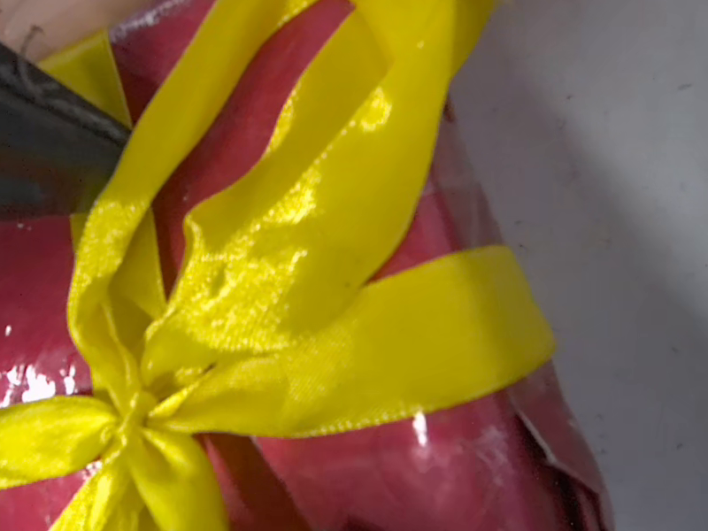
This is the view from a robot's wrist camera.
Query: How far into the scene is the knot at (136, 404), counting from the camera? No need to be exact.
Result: 10 cm
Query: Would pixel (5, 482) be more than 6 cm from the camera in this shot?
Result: yes
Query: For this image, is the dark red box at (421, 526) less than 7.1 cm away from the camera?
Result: no
